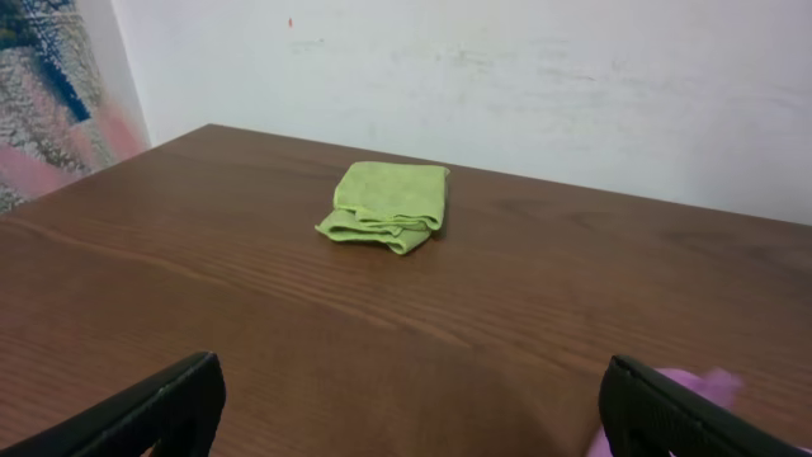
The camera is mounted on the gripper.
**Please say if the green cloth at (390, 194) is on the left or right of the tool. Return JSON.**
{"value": "left"}

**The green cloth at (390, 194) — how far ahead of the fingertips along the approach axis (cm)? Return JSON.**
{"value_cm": 35.1}

